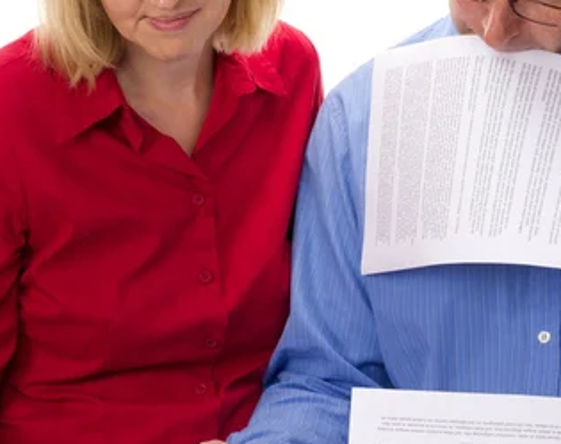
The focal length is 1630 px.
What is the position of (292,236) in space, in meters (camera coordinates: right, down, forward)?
(0.02, 0.02, 2.19)

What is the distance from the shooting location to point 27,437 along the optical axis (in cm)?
211

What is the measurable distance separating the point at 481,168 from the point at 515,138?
2.2 inches

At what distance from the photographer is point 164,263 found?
212 centimetres

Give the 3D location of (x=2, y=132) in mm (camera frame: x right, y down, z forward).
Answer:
(-340, -110, 2019)

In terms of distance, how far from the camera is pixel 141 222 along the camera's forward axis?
2.10 m

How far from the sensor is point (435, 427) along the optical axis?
172 centimetres

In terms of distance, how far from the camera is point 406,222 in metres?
2.00

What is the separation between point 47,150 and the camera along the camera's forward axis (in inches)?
80.5

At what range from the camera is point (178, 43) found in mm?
2016

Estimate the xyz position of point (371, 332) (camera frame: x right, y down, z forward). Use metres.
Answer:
(0.12, 0.14, 2.08)

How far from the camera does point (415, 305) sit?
2033 mm

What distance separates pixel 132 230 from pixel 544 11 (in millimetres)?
600

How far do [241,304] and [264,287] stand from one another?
4cm

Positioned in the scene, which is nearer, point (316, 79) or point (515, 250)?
point (515, 250)

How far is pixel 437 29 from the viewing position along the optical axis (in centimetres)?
213

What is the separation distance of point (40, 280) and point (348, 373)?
0.41m

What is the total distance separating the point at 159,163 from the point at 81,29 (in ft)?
0.65

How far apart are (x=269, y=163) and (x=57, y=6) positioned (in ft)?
1.17

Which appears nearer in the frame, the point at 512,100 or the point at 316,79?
the point at 512,100
